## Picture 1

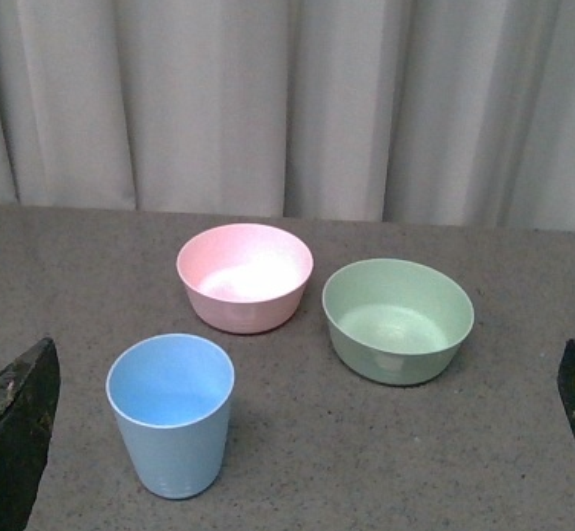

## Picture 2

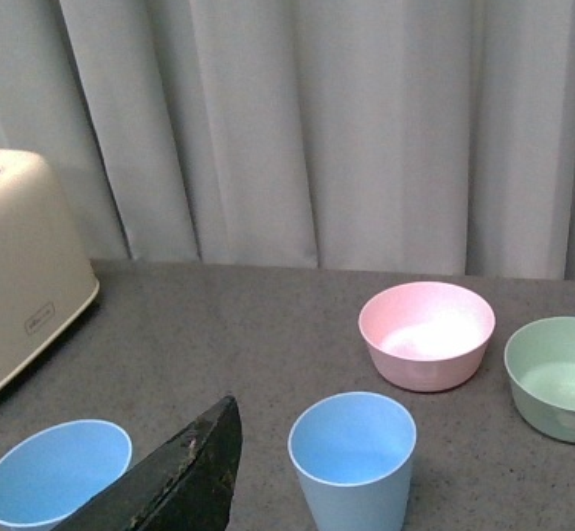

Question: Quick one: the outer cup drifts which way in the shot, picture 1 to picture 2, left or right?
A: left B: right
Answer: B

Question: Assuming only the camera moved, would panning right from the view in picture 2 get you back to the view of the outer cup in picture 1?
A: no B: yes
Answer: B

